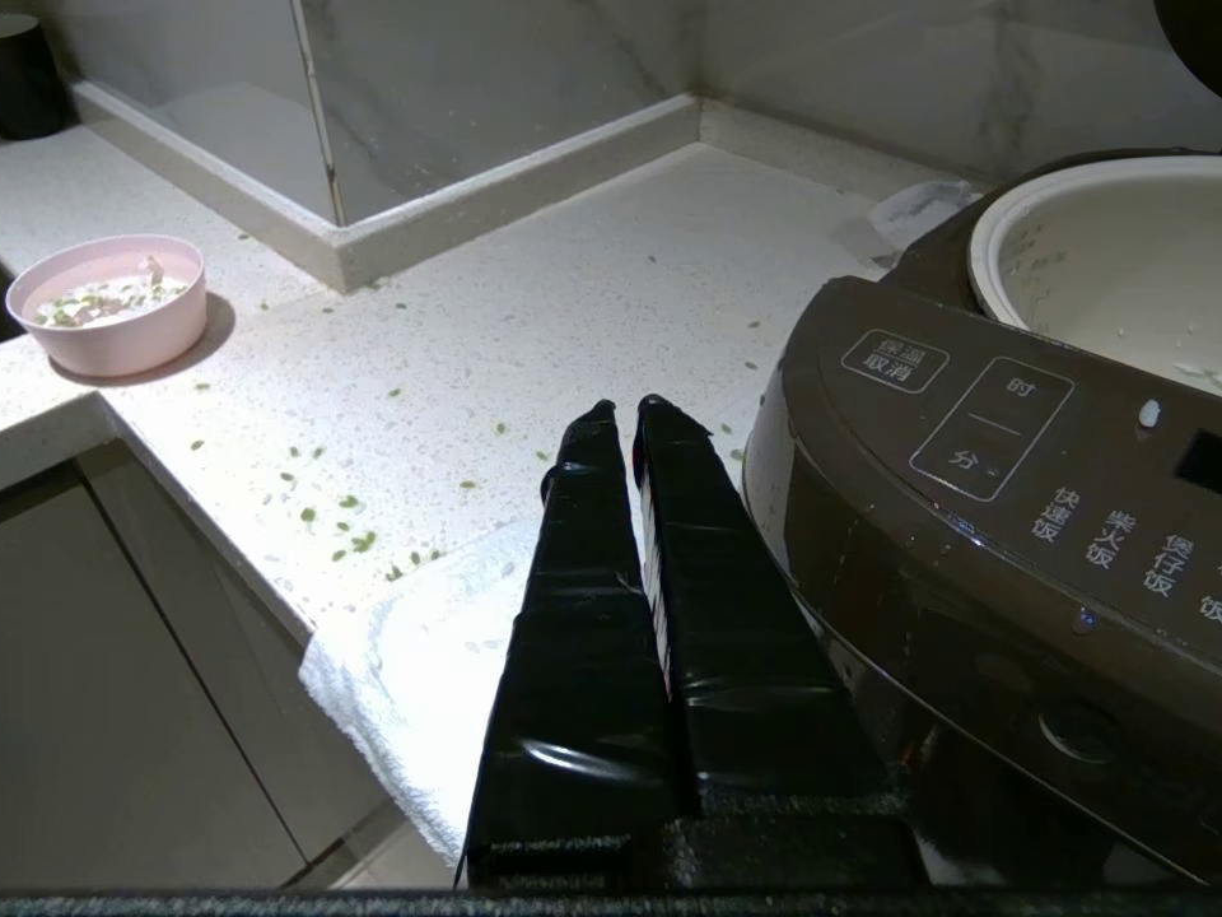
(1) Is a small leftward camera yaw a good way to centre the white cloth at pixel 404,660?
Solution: yes
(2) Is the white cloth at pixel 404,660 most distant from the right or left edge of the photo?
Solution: right
